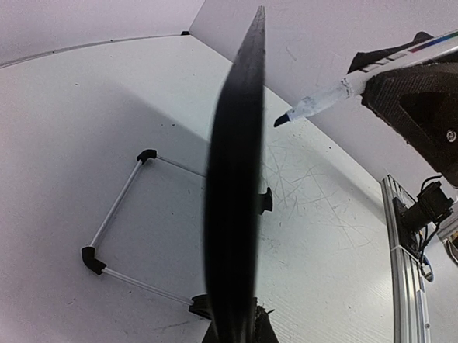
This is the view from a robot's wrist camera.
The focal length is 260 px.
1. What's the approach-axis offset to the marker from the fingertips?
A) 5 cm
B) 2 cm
A
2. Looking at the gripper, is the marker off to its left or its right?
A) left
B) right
B
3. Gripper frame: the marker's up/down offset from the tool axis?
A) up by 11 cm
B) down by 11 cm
A
